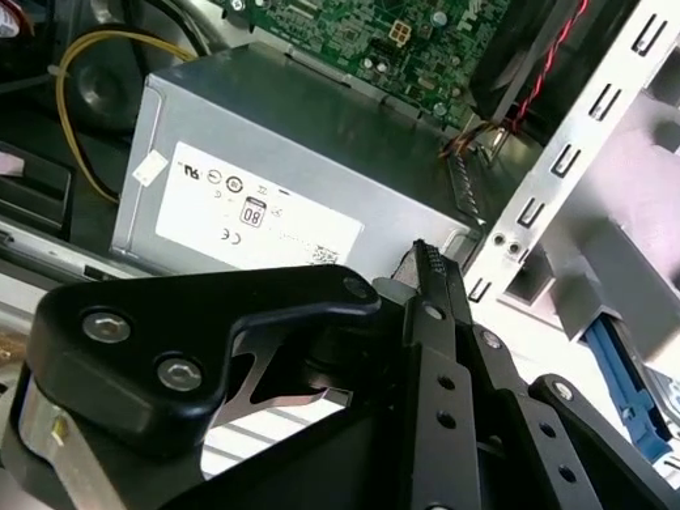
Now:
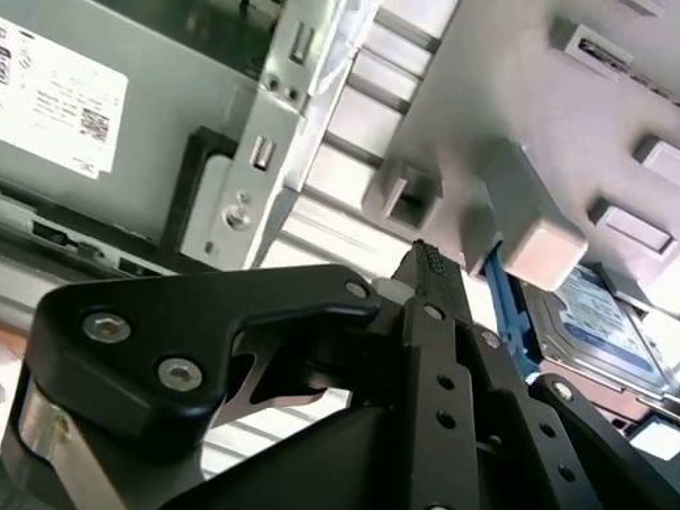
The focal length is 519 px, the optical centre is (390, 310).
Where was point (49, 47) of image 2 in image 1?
[300, 201]
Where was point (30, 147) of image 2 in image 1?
hidden
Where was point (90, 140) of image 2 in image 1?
hidden
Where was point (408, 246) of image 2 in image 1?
[506, 308]
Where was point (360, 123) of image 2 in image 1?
hidden
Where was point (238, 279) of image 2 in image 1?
on the gripper
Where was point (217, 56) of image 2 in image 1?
[437, 206]
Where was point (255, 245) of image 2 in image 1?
hidden
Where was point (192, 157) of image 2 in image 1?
hidden
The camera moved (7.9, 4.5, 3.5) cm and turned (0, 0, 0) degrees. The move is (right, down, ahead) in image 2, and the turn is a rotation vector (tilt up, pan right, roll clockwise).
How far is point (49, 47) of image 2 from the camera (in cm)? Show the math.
Same point in image 1: (300, 201)
Lens distortion: small
Without the rotation = (300, 201) rotated by (0, 0, 0) degrees = (300, 201)
Disparity in x = 300 − 49 = 251 px
Pixels from centre = 300 − 390 = -90 px
Depth = (focal length × move right − pixels from centre × move ahead) / disparity = (519 × 7.9 − (-90) × 3.5) / 251 = (4100.1 − (-315)) / 251 = 4415.1 / 251 = 17.6 cm
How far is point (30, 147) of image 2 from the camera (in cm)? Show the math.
Same point in image 1: hidden, so can't triangulate
Depth by eye ≈ 19.1 cm
